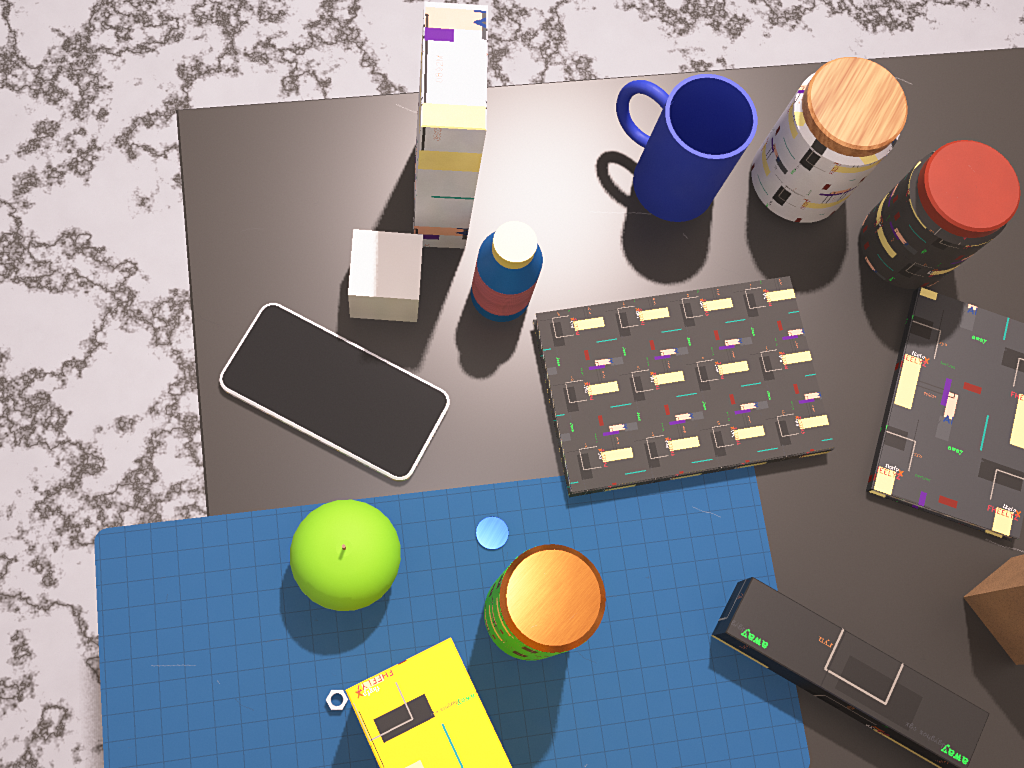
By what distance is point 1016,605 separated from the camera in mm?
807

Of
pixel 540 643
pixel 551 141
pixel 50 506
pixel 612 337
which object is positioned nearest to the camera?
pixel 540 643

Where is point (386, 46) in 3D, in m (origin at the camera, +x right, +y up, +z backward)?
(-0.212, 0.569, -1.963)

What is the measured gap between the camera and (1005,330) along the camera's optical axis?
0.92 metres

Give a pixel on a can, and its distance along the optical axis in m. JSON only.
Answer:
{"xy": [545, 603], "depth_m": 0.710}

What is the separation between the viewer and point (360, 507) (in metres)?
0.78

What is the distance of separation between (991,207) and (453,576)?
46.3 centimetres

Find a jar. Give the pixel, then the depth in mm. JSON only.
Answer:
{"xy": [940, 214], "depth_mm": 821}

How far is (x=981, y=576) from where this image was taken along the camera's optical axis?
2.861 feet

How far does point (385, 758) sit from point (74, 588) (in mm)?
1234

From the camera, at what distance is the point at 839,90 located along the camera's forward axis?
824 mm

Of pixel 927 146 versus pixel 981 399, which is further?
pixel 927 146

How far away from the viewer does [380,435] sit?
0.84m

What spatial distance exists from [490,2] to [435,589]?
1429mm

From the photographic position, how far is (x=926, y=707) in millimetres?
802

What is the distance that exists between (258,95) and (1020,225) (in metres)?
1.32

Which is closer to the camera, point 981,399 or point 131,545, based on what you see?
point 131,545

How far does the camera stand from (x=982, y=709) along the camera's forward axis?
0.81 m

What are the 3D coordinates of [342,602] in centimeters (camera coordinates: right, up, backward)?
(-11.2, -14.4, -76.6)
